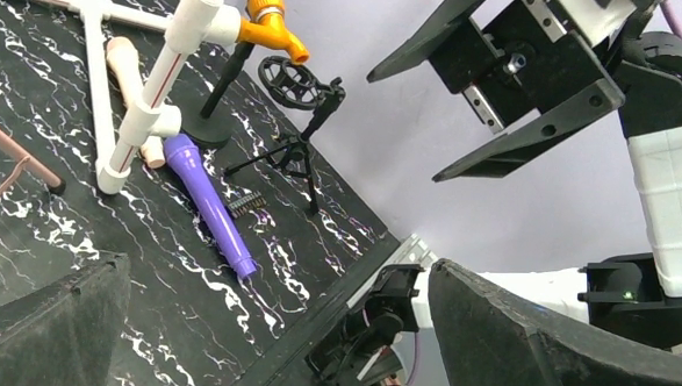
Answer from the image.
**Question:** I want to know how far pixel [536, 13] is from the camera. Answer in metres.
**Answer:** 0.370 m

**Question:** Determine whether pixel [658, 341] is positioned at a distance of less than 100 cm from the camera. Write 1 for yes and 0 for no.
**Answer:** 1

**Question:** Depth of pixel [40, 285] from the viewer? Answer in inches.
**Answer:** 20.4 in

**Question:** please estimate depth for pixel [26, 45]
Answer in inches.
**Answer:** 27.5 in

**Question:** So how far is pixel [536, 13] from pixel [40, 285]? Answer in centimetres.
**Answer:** 54.2 cm

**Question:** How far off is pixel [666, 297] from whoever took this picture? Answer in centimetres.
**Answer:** 51.7 cm

